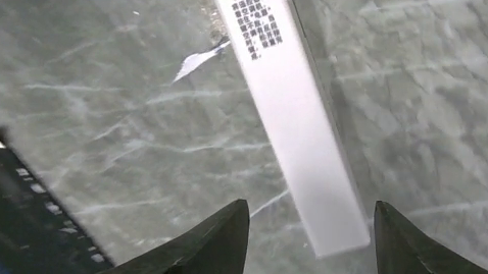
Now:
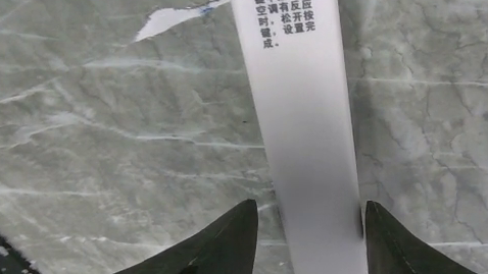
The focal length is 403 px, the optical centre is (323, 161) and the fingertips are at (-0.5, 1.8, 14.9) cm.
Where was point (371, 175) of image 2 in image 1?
[359, 155]
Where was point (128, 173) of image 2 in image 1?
[180, 180]
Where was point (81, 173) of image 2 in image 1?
[148, 185]
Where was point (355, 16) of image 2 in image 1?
[319, 34]
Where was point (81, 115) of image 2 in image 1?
[145, 140]
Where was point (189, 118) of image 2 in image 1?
[218, 130]
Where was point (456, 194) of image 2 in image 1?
[434, 160]
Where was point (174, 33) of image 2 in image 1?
[200, 69]
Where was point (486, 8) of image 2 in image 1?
[411, 10]
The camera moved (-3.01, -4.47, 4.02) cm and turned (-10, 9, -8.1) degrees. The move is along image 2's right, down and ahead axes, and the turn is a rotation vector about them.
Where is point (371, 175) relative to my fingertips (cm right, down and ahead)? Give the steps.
Match in image 1: (359, 155)
Lens distortion: small
Corrected for the turn = (359, 155) rotated by (10, -9, 8.1) degrees = (301, 85)
Parallax in y = 85 − 175 = -90 px
Pixels from centre = 85 − 161 = -76 px
Depth = (focal length × move down − pixels from centre × move ahead) ÷ parallax = (403 × (-4.47) − (-76) × 4.02) ÷ (-90) = (-1801.41 − (-305.52)) ÷ (-90) = -1495.89 ÷ (-90) = 16.6 cm
Right of the camera = (x − centre x) × depth ÷ focal length = (371 − 323) × 16.6 ÷ 403 = 2.0 cm
Down from the camera = (y − centre y) × depth ÷ focal length = (175 − 161) × 16.6 ÷ 403 = 0.6 cm
Offset = (right, down, depth) − fingertips = (2.0, 0.6, 16.6) − (-0.5, 1.8, 14.9) = (2.5, -1.2, 1.7) cm
Between the fingers? no
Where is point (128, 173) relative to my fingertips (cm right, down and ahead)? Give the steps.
Match in image 1: (180, 180)
Lens distortion: small
Corrected for the turn = (180, 180) rotated by (10, -9, 8.1) degrees = (105, 81)
Parallax in y = 81 − 173 = -92 px
Pixels from centre = 81 − 161 = -80 px
Depth = (focal length × move down − pixels from centre × move ahead) ÷ parallax = (403 × (-4.47) − (-80) × 4.02) ÷ (-92) = (-1801.41 − (-321.6)) ÷ (-92) = -1479.81 ÷ (-92) = 16.1 cm
Right of the camera = (x − centre x) × depth ÷ focal length = (128 − 323) × 16.1 ÷ 403 = -7.8 cm
Down from the camera = (y − centre y) × depth ÷ focal length = (173 − 161) × 16.1 ÷ 403 = 0.5 cm
Offset = (right, down, depth) − fingertips = (-7.8, 0.5, 16.1) − (-0.5, 1.8, 14.9) = (-7.3, -1.3, 1.2) cm
Between the fingers? no
